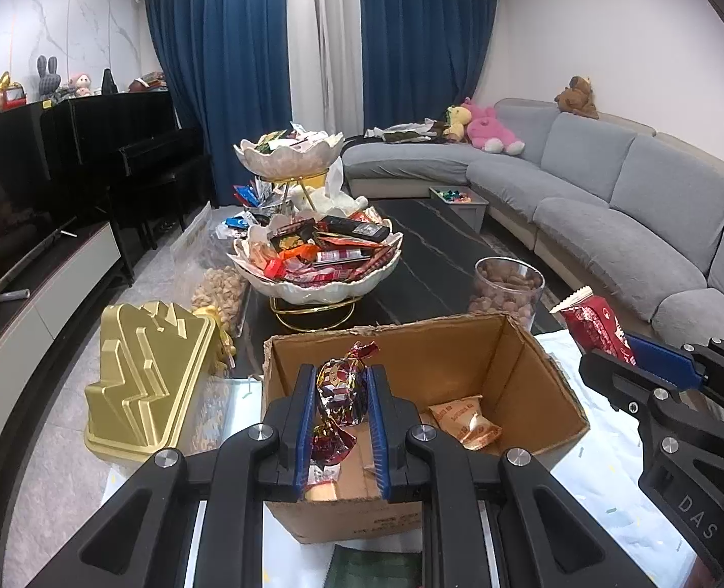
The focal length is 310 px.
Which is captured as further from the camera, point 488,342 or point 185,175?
point 185,175

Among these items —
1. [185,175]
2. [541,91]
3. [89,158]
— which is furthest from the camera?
[541,91]

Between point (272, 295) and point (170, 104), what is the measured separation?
2.601 m

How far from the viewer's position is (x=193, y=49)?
1.620 meters

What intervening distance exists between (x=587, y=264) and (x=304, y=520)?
3.690ft

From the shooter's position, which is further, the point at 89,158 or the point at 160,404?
the point at 89,158

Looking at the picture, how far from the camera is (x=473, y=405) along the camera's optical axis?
0.312 m

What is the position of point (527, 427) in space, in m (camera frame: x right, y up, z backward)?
(0.163, -0.128, -0.254)

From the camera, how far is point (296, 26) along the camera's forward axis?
168.9cm

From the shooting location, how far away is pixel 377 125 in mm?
2316

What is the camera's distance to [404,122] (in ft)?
7.639

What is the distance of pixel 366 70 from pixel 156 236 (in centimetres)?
203.4

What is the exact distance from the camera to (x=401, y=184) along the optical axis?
71.00 inches

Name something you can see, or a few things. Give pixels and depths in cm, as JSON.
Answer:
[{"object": "orange packet", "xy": [464, 418], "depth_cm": 30.0}, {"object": "open cardboard box", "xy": [446, 355], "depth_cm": 30.1}, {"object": "foil-wrapped candy", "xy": [339, 391], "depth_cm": 10.8}, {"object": "tiered snack bowl", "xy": [317, 284], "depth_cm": 44.9}]

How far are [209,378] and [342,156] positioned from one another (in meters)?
1.861

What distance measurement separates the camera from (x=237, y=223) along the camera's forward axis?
662 millimetres

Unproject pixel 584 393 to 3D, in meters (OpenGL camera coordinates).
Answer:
(0.329, -0.145, -0.358)

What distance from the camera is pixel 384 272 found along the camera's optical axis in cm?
45.7
